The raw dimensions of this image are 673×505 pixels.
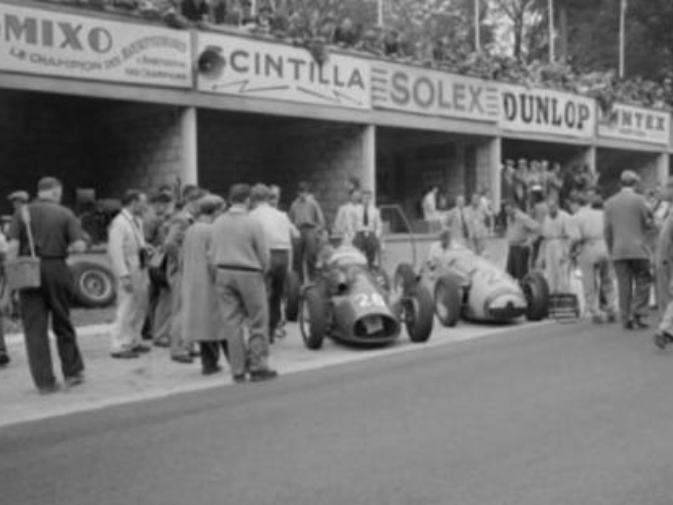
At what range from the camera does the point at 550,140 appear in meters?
23.7

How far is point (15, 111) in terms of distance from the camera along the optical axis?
18706 millimetres

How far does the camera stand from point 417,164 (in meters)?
24.5

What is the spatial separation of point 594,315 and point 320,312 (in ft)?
13.3

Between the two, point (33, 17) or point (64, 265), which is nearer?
point (64, 265)

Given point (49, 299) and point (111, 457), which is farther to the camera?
point (49, 299)

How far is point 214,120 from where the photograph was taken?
21142 millimetres

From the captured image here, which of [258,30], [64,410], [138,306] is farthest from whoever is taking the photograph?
[258,30]

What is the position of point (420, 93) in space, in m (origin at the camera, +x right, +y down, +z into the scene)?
(1.98, -3.73, 20.02)

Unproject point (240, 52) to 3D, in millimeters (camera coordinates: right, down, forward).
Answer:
(-1797, -3778, 16429)

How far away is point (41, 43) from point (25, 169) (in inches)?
227

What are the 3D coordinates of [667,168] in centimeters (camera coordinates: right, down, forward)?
(1153, -292, 2902)

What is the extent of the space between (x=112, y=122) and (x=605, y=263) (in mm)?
10781

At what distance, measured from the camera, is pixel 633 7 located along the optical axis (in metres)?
40.7

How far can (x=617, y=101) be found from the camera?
2603 centimetres

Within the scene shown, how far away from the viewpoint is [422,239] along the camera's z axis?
64.3 ft

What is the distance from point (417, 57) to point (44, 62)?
30.4 feet

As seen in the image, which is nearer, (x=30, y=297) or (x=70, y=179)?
(x=30, y=297)

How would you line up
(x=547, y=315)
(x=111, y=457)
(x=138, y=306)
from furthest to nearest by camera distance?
1. (x=547, y=315)
2. (x=138, y=306)
3. (x=111, y=457)

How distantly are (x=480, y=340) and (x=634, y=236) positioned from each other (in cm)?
230

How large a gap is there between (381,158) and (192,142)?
1008 cm

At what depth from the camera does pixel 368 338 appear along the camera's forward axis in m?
10.0

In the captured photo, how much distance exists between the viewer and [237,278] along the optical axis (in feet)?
27.2
